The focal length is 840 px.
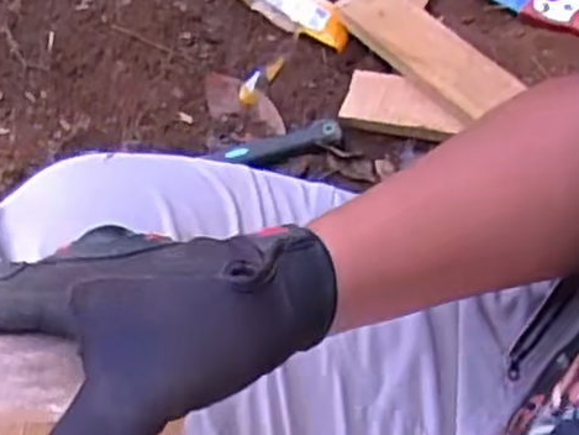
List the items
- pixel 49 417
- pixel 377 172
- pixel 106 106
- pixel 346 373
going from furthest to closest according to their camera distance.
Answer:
pixel 106 106, pixel 377 172, pixel 346 373, pixel 49 417

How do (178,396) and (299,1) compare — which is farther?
(299,1)

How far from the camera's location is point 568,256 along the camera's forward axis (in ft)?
1.44

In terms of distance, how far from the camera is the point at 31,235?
0.52 metres

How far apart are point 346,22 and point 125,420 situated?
0.65m

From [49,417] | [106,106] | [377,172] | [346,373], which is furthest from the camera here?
[106,106]

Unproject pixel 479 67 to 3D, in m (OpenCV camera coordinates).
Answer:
(0.185, -0.146, 0.805)

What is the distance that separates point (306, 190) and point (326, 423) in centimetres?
15.6

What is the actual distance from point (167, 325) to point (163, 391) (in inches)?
1.00

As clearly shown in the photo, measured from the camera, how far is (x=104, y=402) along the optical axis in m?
0.33

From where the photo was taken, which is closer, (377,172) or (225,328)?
(225,328)

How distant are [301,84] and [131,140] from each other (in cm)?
19.0

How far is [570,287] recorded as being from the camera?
52.3cm

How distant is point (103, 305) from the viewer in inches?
13.45

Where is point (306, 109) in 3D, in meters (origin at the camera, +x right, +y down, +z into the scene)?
(0.018, -0.113, 0.873)

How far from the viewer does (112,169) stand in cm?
55.1

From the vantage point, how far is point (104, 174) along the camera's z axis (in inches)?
21.57

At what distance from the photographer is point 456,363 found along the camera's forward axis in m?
0.51

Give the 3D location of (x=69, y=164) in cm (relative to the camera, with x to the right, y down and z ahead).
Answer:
(-14.5, -3.5, 55.6)

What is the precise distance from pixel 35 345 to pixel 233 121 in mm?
537

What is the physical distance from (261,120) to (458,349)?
42.7cm

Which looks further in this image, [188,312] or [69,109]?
[69,109]

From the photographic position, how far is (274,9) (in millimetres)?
924
